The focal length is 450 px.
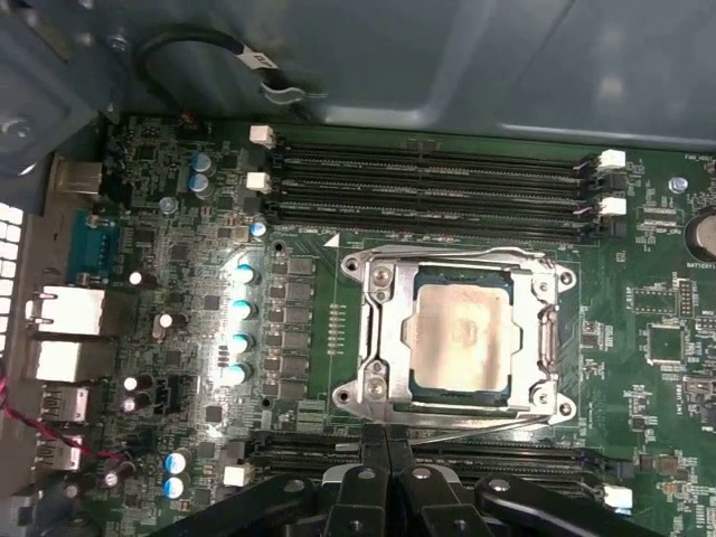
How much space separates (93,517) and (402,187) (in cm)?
18.8

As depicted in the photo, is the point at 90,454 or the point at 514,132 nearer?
the point at 90,454

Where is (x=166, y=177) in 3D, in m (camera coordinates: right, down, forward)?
(-0.084, -0.042, 0.195)

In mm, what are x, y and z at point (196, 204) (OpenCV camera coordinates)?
(-70, -30, 194)

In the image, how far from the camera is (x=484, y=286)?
0.617 feet

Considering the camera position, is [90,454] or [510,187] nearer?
[90,454]

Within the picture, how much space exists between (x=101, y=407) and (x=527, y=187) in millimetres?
203

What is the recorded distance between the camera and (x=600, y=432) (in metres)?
0.19

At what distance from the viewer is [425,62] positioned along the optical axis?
15.7cm

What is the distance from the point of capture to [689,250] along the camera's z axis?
0.20m

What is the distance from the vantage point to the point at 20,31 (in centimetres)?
11.4

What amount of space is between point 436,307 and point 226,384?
0.306 feet

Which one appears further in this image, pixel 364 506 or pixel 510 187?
pixel 510 187

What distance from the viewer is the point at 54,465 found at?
0.543 feet

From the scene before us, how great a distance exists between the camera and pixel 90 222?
186 millimetres

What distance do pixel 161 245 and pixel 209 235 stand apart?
0.069 ft

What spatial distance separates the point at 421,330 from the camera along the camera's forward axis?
183 mm
